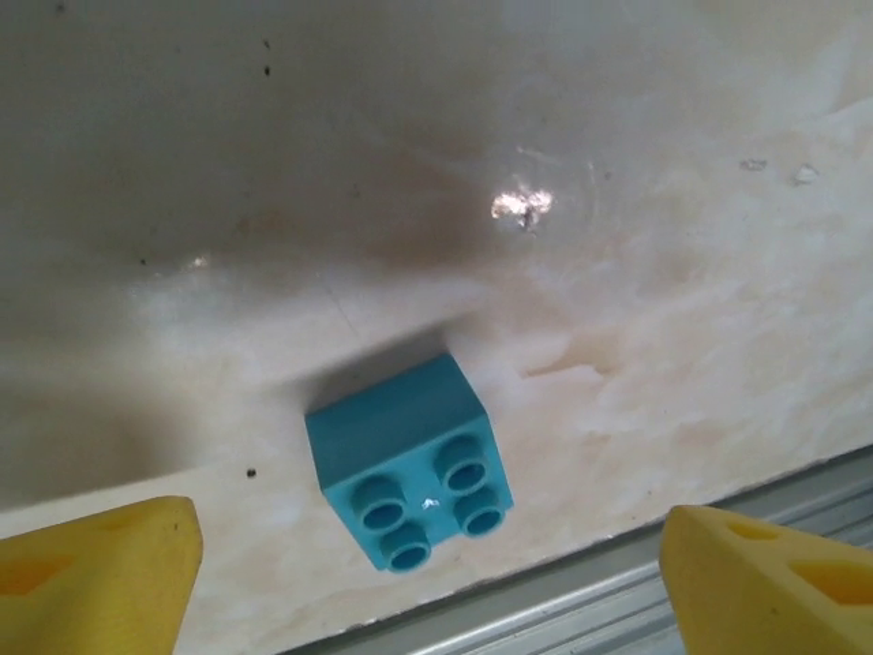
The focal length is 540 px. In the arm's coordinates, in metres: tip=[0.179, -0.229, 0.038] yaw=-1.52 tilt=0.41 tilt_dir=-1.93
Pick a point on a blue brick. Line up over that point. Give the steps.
Blue brick: at (409, 464)
Where the gripper would land: (418, 497)
Offset right in the image ≈ -0.002 m
Offset up in the image ≈ 0.009 m
Image right, in the arm's axes = (cos(yaw), sin(yaw)) = (cos(-1.52), sin(-1.52)) = (0.051, -0.999)
Image up, in the arm's axes = (-sin(yaw), cos(yaw)) = (0.999, 0.051)
Move = offset right × image right + offset up × image up = -0.002 × (0.051, -0.999) + 0.009 × (0.999, 0.051) = (0.009, 0.002) m
Target = tip + move = (0.179, -0.229) + (0.009, 0.002) = (0.188, -0.227) m
Distance to move = √(0.009² + 0.002²) = 0.009 m
Lined up already (within 0.02 m)? 0.009 < 0.02, so yes
